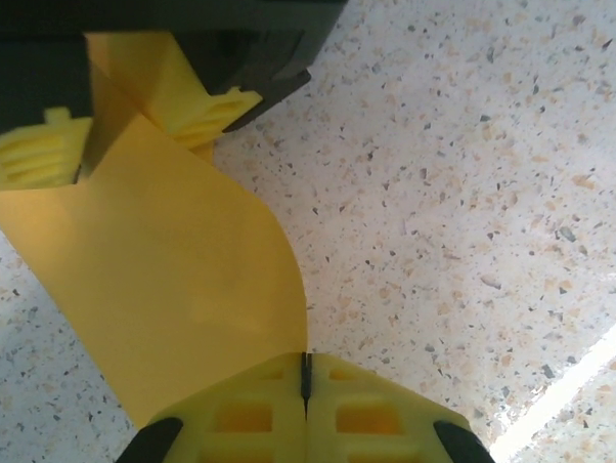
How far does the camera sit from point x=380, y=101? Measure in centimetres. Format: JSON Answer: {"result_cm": 14}
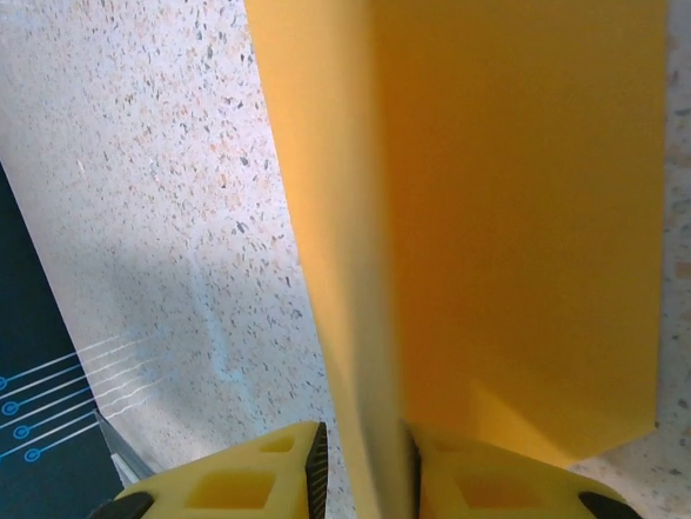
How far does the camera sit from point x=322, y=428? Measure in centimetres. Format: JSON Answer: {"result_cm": 9}
